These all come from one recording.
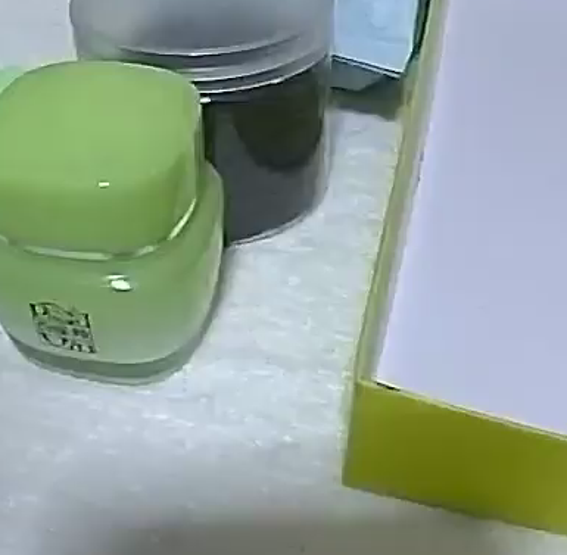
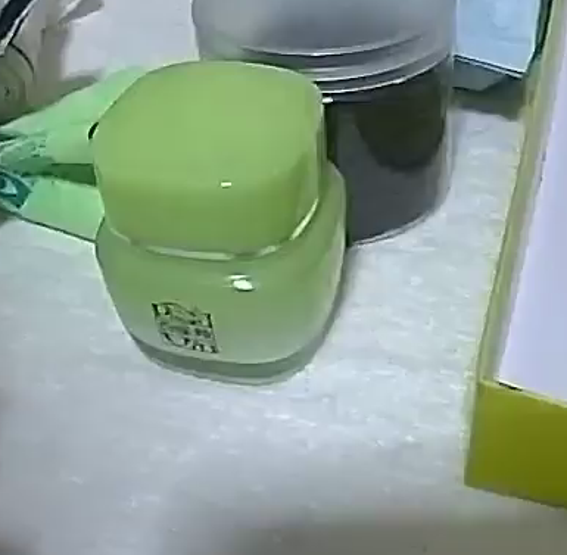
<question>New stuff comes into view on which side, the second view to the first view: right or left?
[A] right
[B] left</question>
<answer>A</answer>
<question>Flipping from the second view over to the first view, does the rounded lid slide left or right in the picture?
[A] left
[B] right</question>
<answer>A</answer>
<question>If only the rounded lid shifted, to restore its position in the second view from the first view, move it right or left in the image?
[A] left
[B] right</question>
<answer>B</answer>
